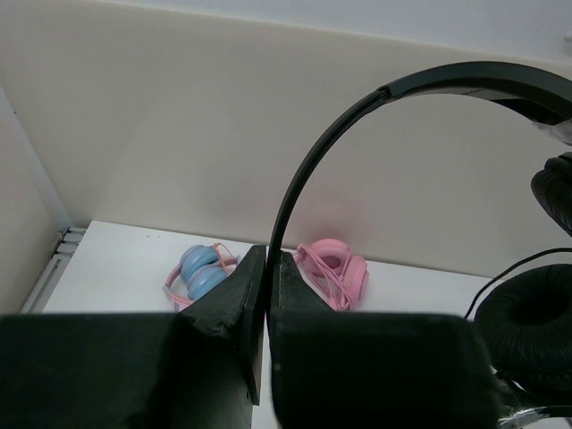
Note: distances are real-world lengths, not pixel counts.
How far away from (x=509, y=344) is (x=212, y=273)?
1.919 feet

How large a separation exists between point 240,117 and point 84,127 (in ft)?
0.93

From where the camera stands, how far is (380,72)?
0.52 meters

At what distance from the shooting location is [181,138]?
625 millimetres

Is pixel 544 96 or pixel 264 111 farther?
pixel 264 111

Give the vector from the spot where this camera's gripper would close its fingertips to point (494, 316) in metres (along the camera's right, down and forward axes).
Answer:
(0.104, 0.030, 0.014)

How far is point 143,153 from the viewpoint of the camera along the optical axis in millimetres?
653

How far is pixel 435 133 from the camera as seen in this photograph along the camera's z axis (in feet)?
1.94

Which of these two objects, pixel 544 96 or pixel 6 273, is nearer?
pixel 544 96

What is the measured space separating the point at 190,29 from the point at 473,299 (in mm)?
837

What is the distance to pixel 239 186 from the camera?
2.314 feet

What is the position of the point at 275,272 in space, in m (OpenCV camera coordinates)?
(-0.003, 0.018, 0.115)

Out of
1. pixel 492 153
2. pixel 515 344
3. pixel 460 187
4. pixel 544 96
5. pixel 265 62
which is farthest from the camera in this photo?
pixel 460 187

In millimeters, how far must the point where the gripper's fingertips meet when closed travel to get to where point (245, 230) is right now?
668

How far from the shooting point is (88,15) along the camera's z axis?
0.48 meters

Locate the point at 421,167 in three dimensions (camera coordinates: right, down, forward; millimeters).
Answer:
(250, -93, 647)

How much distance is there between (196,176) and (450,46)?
1.586 feet

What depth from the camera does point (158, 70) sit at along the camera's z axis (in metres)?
0.53

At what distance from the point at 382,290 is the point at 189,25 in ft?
2.16

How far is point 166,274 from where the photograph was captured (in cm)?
74.4

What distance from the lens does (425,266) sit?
887 mm

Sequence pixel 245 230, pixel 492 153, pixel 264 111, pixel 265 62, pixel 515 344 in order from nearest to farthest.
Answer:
pixel 515 344 → pixel 265 62 → pixel 264 111 → pixel 492 153 → pixel 245 230

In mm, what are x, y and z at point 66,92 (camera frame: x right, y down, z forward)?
(-358, -204, 566)

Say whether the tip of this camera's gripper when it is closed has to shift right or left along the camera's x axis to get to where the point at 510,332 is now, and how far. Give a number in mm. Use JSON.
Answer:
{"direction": "right", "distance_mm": 106}

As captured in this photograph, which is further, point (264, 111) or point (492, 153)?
point (492, 153)

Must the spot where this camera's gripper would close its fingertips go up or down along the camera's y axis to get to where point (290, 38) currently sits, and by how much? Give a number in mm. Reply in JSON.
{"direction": "up", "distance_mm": 267}

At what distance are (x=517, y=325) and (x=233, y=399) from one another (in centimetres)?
14.4
